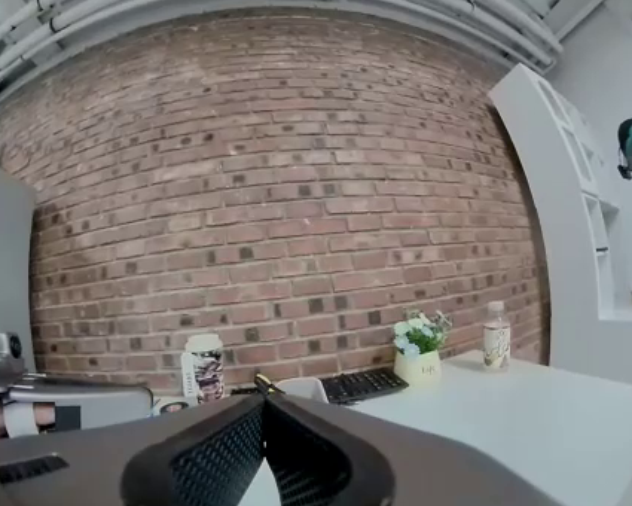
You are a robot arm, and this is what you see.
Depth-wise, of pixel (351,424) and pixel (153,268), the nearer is pixel (351,424).
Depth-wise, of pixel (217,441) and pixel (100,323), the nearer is pixel (217,441).
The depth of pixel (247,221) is 0.634 metres.
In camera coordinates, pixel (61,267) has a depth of 0.459 metres.
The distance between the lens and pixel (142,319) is 0.506 metres.
